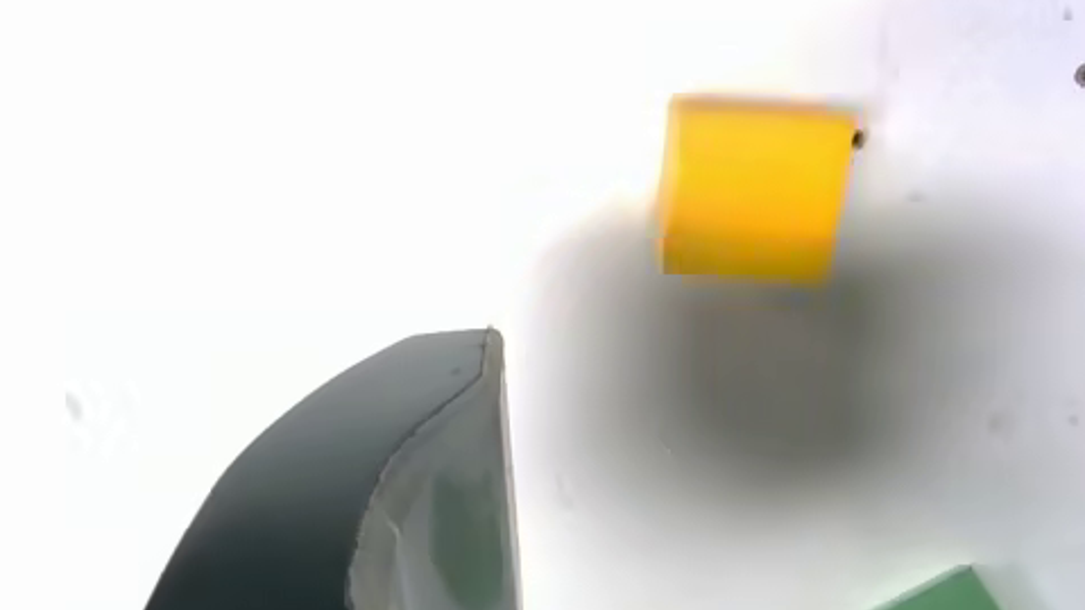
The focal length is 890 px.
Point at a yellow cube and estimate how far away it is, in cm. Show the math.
Location: (755, 171)
Edge pixels: (663, 182), (843, 199)
Apparent size = √((843 − 663)² + (199 − 182)²) = 181 px
Physical size ≈ 4.3 cm
Distance = focal length × physical size ÷ apparent size = 890 × 4.3 ÷ 181 = 21.1 cm
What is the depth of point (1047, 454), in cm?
26.7
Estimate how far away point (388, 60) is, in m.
0.25
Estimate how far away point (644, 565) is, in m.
0.30
